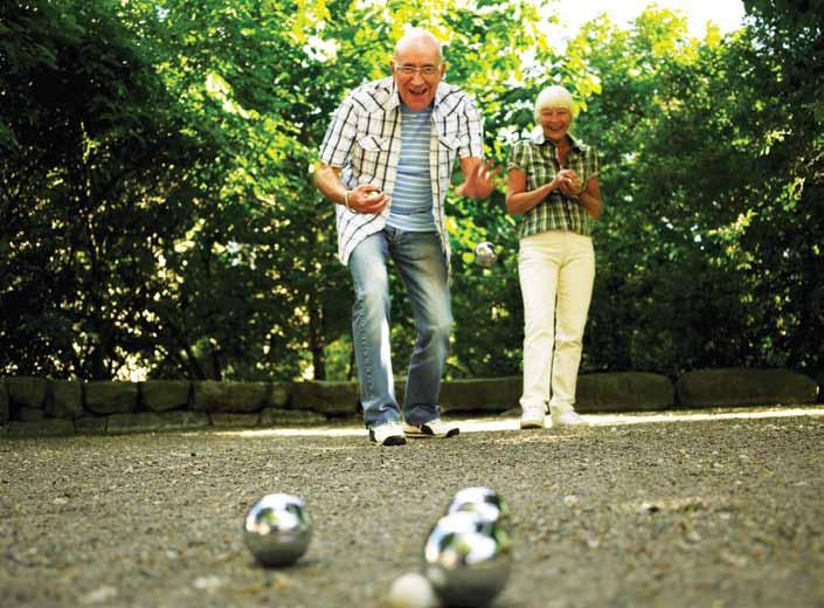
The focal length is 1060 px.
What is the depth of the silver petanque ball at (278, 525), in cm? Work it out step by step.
Edge pixels: (277, 492), (277, 568)
Real size ≈ 15.2 cm
Size in pixels = 568 - 492 = 76 px
Distance = focal length * real size / size in pixels = 1060 * 15.2 / 76 = 212.0 cm
